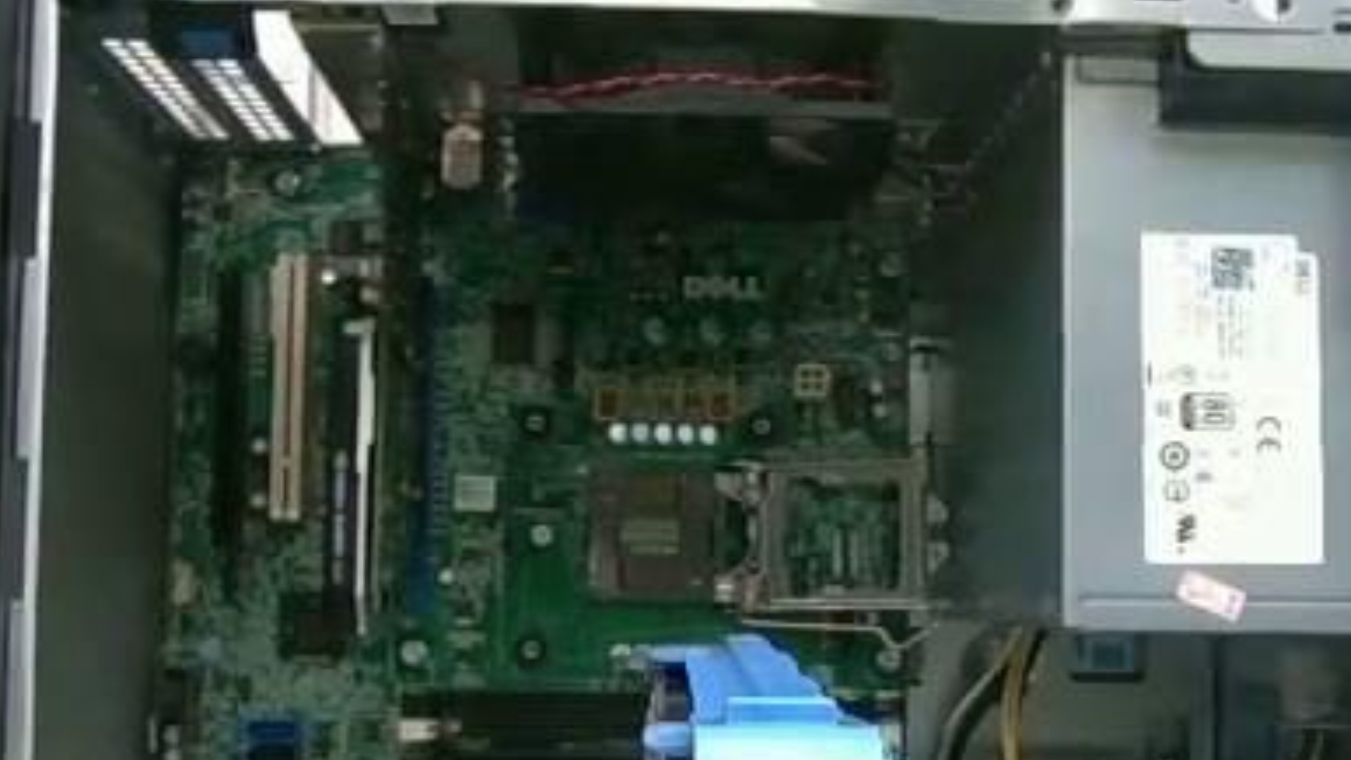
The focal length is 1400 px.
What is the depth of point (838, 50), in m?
0.33
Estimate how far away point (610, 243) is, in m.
0.46
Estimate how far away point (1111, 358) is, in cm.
32.5
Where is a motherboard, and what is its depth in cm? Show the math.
Pixel: (512, 432)
Endpoints: (172, 492), (926, 535)
Apparent span = √((926 − 172)² + (535 − 492)²) = 755 px
Actual span ≈ 24.6 cm
Distance = focal length × actual span ÷ apparent span = 1400 × 24.6 ÷ 755 = 45.6 cm
